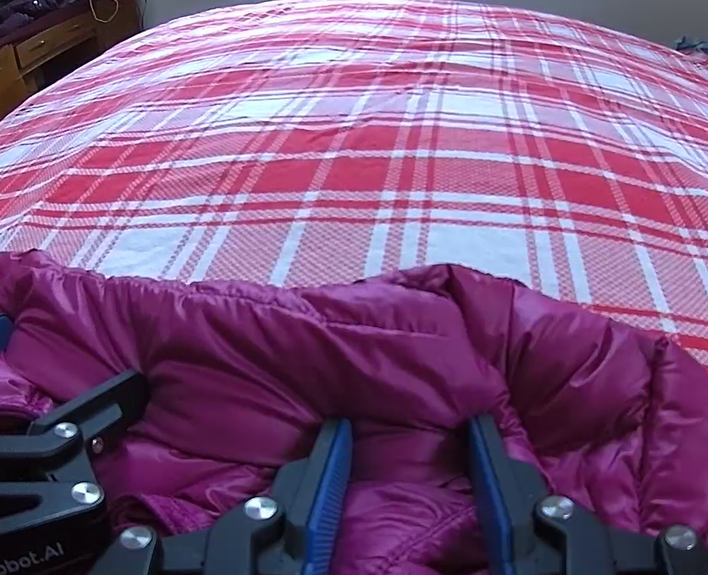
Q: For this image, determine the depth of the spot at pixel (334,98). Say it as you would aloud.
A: three hundred five millimetres
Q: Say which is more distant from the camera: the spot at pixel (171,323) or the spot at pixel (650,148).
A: the spot at pixel (650,148)
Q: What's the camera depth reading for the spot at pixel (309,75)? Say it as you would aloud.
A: three hundred fifty-nine millimetres
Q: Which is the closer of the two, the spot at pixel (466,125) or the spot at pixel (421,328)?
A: the spot at pixel (421,328)
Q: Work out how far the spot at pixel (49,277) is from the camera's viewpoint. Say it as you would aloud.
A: one hundred thirty millimetres
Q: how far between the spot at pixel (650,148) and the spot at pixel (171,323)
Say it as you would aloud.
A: three hundred sixteen millimetres
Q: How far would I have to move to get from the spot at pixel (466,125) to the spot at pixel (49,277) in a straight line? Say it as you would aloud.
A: two hundred forty-five millimetres
